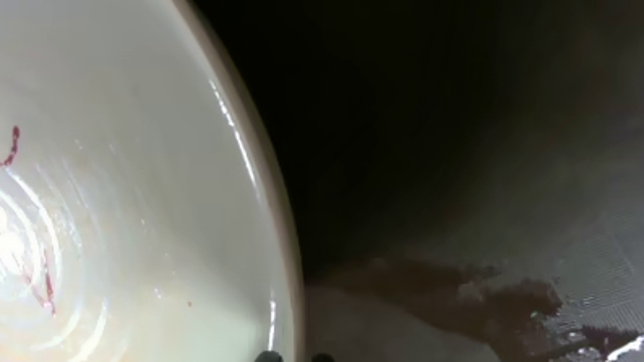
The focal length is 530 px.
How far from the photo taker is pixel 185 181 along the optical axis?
0.352ft

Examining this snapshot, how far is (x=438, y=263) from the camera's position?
0.108m

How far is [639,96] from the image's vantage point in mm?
85

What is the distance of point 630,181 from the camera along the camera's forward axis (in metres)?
0.090

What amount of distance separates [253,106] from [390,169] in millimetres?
30

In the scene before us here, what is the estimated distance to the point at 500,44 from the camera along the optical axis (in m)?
0.089

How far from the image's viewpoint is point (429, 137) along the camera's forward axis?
9.9 centimetres

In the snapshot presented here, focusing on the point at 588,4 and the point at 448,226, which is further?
the point at 448,226

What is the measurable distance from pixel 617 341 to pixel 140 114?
102 millimetres

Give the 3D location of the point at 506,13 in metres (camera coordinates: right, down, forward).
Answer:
(0.030, -0.027, 0.087)

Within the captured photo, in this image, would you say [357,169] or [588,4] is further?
[357,169]

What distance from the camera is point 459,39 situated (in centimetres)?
9.1

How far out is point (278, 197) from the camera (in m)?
0.107

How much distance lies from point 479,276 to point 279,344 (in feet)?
0.140

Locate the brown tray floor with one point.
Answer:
[540, 335]

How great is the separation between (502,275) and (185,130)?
6.8 centimetres

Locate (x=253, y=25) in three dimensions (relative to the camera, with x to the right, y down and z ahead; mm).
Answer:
(-14, -31, 104)
